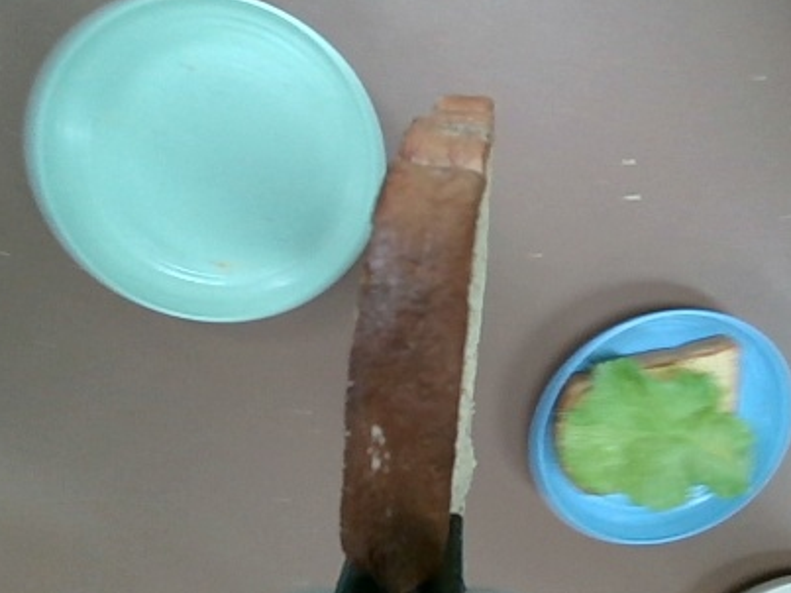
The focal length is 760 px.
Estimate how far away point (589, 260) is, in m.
0.527
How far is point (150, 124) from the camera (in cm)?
44.9
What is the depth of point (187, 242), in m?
0.477
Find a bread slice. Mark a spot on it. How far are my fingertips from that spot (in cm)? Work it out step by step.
Where the fingertips would meet: at (408, 557), depth ~ 16.4 cm
Bread slice: at (417, 330), depth ~ 11.4 cm
Ahead = object depth - fingertip depth = 11.4 - 16.4 = -5.0 cm
Right of the fingertips ~ 0.5 cm
Down from the fingertips ~ -5.3 cm
Total distance = sqrt(ahead**2 + right**2 + down**2) = sqrt((-5.0)**2 + 0.5**2 + (-5.3)**2) = 7.3 cm
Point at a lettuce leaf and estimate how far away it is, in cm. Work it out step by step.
Position in the image: (642, 436)
Opposite edges: (564, 418), (753, 455)
Size in the image = sqrt((753 - 564)**2 + (455 - 418)**2) = 193 px
True size ~ 14.5 cm
Distance from the camera = focal length * true size / size in the image = 760 * 14.5 / 193 = 57.1 cm
